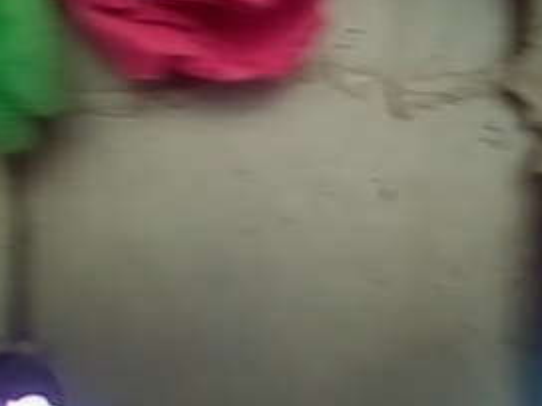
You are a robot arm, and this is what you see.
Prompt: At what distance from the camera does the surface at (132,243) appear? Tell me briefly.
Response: Around 13.4 cm.

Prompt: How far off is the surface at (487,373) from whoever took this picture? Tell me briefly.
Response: Approximately 13.9 cm.

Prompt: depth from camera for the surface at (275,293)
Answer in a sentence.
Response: The camera is 13.6 cm from the surface at (275,293).

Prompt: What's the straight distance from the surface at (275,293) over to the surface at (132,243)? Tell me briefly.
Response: Close to 3.1 cm.

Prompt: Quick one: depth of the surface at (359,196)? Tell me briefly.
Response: Around 13.8 cm.

